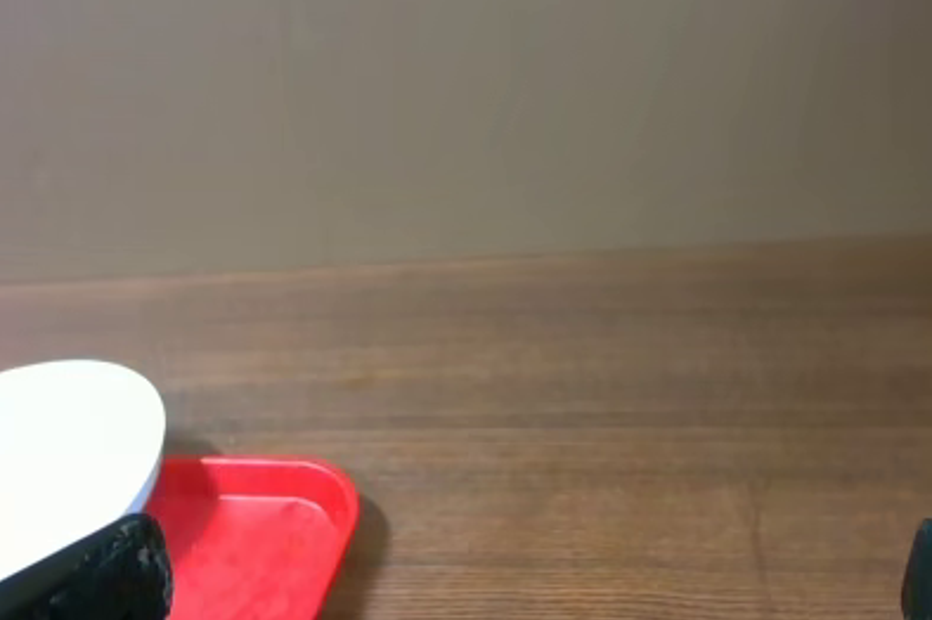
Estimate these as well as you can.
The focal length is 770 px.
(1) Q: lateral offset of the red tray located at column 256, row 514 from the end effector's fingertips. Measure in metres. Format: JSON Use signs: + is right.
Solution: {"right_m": -0.138}
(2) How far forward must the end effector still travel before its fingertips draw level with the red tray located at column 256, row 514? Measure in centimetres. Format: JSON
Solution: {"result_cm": 21.6}
